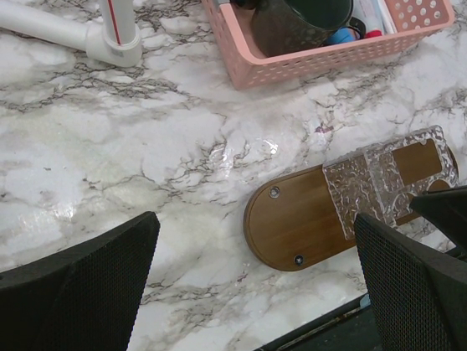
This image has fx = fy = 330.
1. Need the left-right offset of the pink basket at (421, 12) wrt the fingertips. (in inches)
right by 8.3
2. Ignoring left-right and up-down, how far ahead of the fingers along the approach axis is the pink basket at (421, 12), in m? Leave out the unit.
0.368
